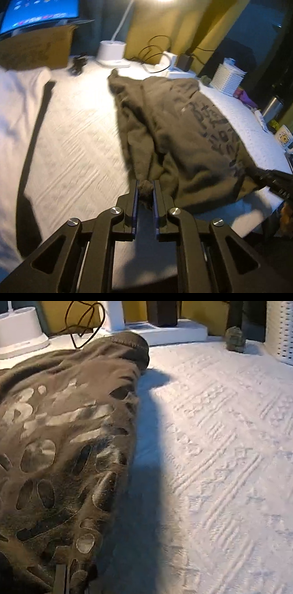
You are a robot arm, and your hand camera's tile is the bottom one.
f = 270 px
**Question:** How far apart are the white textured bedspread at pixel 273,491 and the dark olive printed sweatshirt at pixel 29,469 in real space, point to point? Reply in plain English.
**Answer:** 17.0 cm

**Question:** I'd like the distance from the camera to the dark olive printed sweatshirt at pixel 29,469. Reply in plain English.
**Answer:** About 14.6 cm.

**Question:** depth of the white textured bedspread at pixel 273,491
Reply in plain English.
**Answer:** Roughly 18.4 cm.

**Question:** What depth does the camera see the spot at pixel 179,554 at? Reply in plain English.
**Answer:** I'd estimate 14.4 cm.

